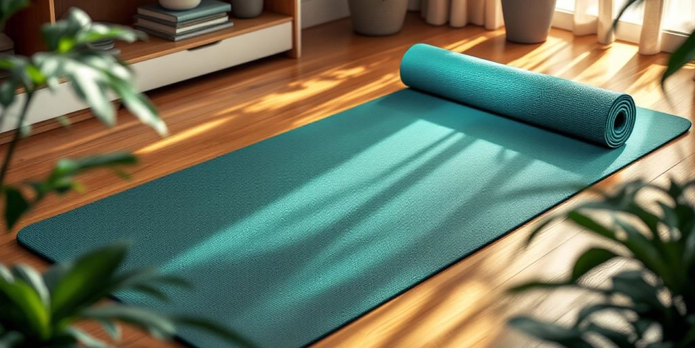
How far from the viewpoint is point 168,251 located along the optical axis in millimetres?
2223

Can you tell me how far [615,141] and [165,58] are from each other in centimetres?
170

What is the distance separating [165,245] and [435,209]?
761mm

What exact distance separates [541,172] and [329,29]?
1989 millimetres

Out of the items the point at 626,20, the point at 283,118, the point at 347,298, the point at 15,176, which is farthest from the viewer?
the point at 626,20

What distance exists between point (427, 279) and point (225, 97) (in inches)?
60.5

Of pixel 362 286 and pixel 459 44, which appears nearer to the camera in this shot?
pixel 362 286

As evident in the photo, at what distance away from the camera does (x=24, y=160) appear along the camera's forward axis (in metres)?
2.77

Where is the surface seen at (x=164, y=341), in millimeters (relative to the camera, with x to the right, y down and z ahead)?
(-398, 364, 1882)

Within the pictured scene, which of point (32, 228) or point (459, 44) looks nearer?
point (32, 228)

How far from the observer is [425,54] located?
11.0 feet

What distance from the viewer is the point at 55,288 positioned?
3.05 ft

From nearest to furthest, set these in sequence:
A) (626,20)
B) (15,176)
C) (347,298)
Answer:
(347,298) < (15,176) < (626,20)

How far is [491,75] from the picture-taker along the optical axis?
314cm

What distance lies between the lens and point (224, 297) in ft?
6.62

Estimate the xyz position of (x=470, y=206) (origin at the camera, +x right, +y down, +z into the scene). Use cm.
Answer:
(35, 9, 249)

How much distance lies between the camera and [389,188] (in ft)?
8.53

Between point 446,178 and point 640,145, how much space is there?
0.74 meters

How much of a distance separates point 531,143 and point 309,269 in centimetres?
113

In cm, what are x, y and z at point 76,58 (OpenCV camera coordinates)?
(-28, -12, 89)

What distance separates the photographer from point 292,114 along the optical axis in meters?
3.22

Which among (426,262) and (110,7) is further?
(110,7)

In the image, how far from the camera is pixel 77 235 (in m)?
2.29
